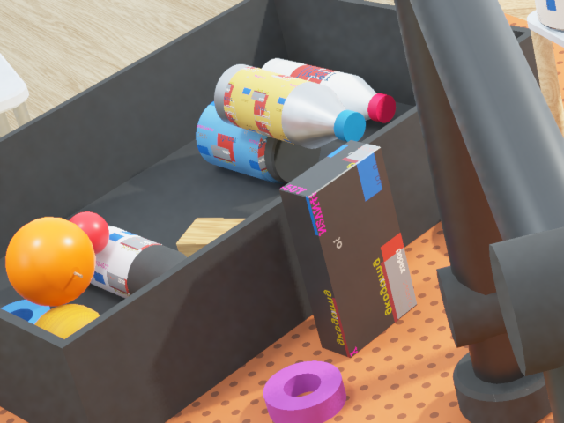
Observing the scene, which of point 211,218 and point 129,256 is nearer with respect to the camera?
point 129,256

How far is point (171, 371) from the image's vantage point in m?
1.323

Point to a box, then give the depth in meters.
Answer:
[349,247], 1.319 meters

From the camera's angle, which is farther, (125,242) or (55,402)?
(125,242)

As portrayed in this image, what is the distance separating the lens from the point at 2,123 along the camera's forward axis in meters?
3.496

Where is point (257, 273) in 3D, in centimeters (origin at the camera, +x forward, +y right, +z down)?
(136.5, -2.1, 5.4)

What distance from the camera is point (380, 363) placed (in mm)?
1333

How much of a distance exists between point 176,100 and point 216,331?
1.580 feet

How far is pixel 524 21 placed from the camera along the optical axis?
187.4 cm

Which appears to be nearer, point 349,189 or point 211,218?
point 349,189

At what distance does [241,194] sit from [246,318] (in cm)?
30.6

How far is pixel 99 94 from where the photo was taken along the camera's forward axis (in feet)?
5.558

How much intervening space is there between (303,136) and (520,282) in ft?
2.746

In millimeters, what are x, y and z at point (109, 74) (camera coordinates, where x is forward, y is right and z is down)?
(4282, -469, -373)

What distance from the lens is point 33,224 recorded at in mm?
1378

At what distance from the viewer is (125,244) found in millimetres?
1488

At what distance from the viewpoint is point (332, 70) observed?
5.700 feet

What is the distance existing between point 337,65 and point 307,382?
1.899ft
